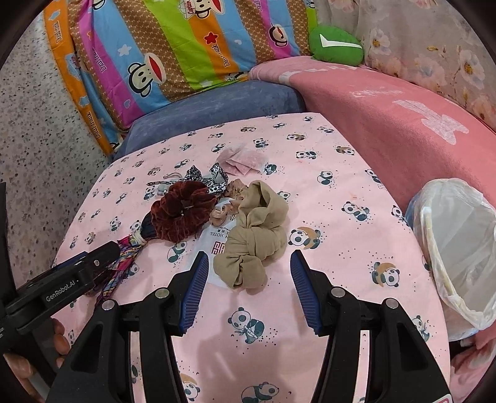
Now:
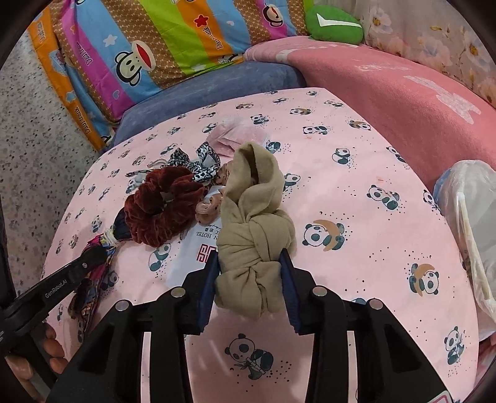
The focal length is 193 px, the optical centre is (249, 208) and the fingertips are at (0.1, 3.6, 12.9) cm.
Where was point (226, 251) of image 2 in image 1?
[234, 248]
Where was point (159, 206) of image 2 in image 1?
[180, 211]
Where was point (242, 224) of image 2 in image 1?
[246, 229]
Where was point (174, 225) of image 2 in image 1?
[192, 226]
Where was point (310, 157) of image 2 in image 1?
[299, 179]
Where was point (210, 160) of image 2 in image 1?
[220, 178]
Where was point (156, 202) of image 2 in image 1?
[177, 207]
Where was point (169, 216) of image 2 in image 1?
[189, 219]
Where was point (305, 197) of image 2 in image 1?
[292, 210]
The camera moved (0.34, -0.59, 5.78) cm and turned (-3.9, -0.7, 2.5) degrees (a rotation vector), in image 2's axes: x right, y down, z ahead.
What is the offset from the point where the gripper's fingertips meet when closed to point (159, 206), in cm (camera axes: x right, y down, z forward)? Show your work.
Same point in image 1: (180, 211)
Lens distortion: too large to triangulate
Depth by eye ≈ 16.8 cm
Right of the camera ≈ -8.4 cm
Down from the camera ≈ -0.2 cm
From the fingertips = (right, down, depth) − fingertips = (-8.4, -0.2, 16.8) − (0.1, 3.6, 12.9) = (-8.5, -3.8, 3.9) cm
Would closing now pinch that exact spot? no
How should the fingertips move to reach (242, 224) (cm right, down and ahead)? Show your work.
Same point in image 1: (246, 229)
Lens distortion: small
Without the rotation = (246, 229) rotated by (3.9, 0.7, -2.5) degrees = (249, 216)
Disparity in y = 216 − 224 = -8 px, too small to triangulate
Depth by eye ≈ 11.2 cm
Right of the camera = (x − centre x) × depth / focal length = (242 − 249) × 11.2 / 193 = -0.4 cm
Down from the camera = (y − centre y) × depth / focal length = (224 − 208) × 11.2 / 193 = 0.9 cm
From the fingertips = (right, down, depth) − fingertips = (-0.4, 0.9, 11.2) − (0.1, 3.6, 12.9) = (-0.5, -2.7, -1.7) cm
Would closing now pinch that exact spot? no
